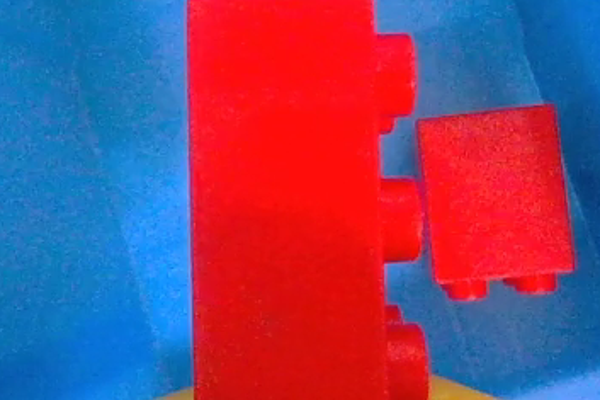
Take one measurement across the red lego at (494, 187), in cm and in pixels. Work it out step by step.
Physical size ≈ 3.9 cm
Edge pixels: (485, 113), (506, 282)
Apparent size = √((506 − 485)² + (282 − 113)²) = 170 px
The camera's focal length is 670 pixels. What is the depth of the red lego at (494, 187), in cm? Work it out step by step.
Depth = focal length × physical size ÷ apparent size = 670 × 3.9 ÷ 170 = 15.4 cm
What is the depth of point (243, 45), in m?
0.067
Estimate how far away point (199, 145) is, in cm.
6.6
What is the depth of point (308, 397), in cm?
6.3
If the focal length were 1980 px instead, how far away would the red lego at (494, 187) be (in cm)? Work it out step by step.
Depth = focal length × physical size ÷ apparent size = 1980 × 3.9 ÷ 170 = 45.4 cm
